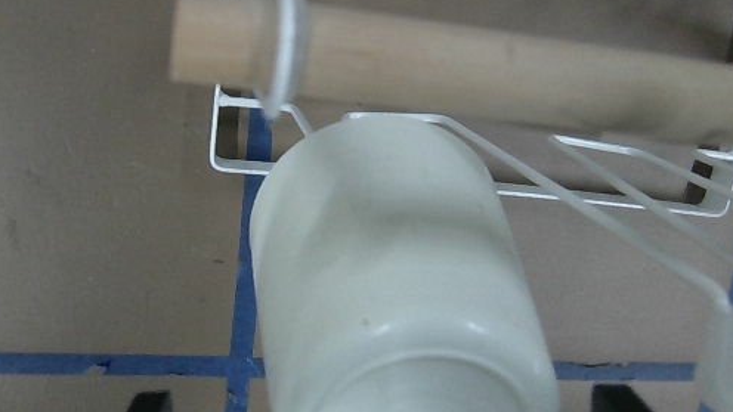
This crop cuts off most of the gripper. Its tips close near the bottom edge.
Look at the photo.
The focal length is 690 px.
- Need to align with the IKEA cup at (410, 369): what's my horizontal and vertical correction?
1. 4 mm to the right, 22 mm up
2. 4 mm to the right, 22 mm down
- 1. 4 mm to the right, 22 mm up
